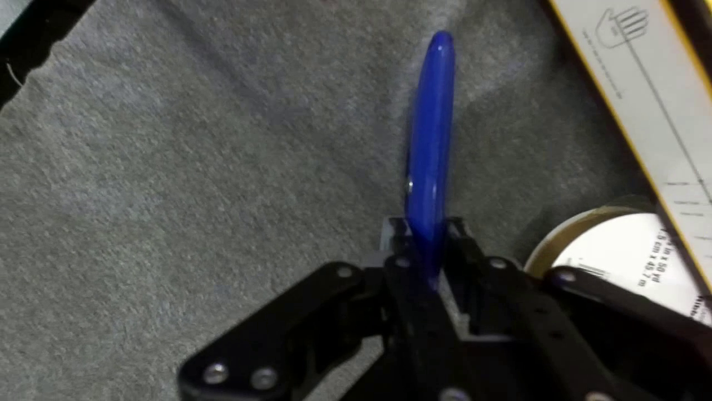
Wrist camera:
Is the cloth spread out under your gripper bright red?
No, it's gray.
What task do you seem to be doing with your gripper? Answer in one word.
Grasping
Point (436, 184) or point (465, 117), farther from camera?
point (465, 117)
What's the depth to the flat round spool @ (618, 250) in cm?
19.6
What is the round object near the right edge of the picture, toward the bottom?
It is a roll of tape with a white printed label.
